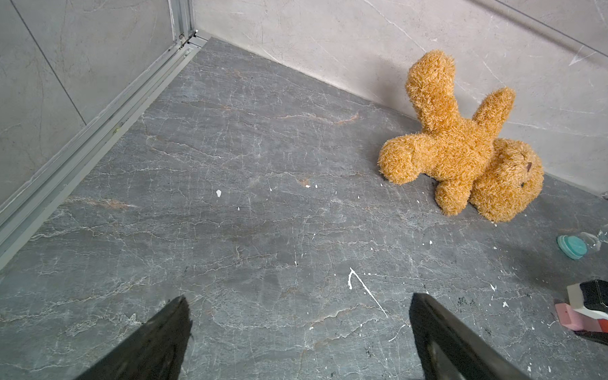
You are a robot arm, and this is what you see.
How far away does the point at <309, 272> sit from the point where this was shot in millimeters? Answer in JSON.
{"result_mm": 284}

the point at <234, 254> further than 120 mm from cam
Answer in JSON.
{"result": true}

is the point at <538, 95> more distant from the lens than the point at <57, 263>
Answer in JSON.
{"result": true}

